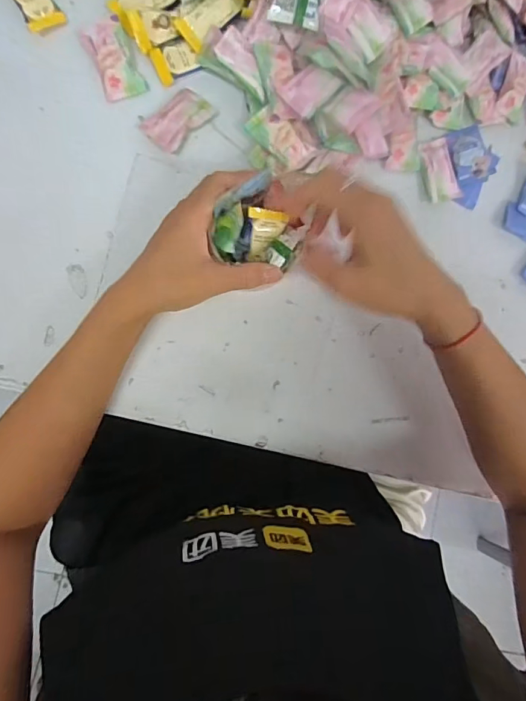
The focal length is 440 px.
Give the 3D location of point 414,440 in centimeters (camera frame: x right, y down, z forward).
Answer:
(14.5, 8.6, 41.7)

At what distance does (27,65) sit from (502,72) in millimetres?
466

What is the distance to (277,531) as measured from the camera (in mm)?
314

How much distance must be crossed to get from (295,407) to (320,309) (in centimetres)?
9.6

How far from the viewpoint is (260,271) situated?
0.343m

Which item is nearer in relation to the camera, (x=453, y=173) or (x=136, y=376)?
(x=136, y=376)

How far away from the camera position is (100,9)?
397 mm

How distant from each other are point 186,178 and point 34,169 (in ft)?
0.433

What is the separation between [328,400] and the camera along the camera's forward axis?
0.412m

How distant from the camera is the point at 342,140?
41.3 cm

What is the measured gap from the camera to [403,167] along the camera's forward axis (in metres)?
0.434

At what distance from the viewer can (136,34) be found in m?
0.391

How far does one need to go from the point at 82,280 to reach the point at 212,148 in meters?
0.172

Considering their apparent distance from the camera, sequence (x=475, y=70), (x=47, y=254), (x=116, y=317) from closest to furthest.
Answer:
(x=116, y=317) → (x=47, y=254) → (x=475, y=70)

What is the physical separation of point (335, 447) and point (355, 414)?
3.7 cm

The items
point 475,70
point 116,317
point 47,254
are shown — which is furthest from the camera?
point 475,70

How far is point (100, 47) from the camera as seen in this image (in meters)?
0.383

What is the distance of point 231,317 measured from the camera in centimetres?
40.0

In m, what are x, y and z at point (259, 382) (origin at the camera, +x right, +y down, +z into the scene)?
(-0.004, 0.029, 0.401)

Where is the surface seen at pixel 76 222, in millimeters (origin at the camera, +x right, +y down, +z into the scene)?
(-165, -113, 386)

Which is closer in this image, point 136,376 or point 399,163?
point 136,376

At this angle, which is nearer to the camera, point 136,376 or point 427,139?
point 136,376

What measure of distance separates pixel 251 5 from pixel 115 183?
0.689 feet
